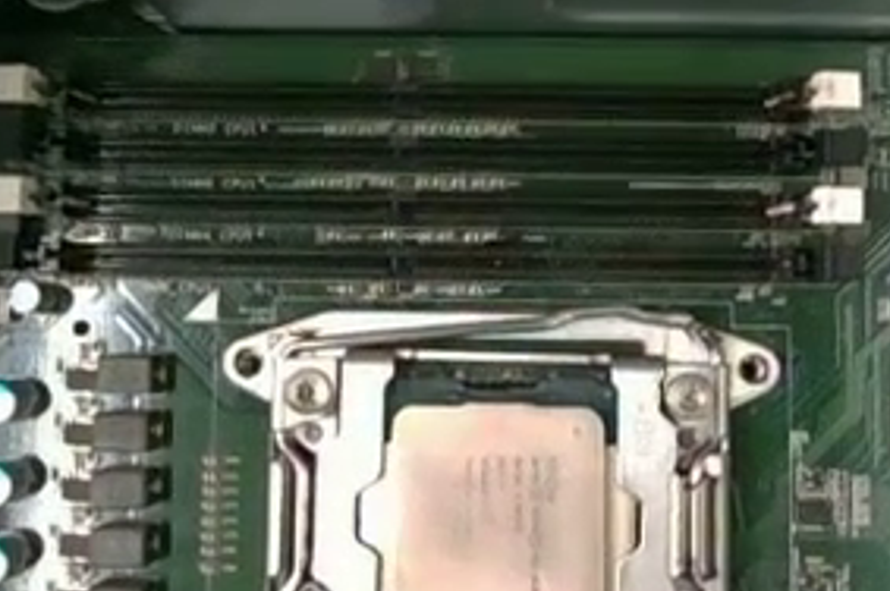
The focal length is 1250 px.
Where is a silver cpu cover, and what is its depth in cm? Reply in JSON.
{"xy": [498, 482], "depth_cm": 22.3}
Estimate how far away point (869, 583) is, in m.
0.228
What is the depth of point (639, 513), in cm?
22.3
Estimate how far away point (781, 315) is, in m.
0.234
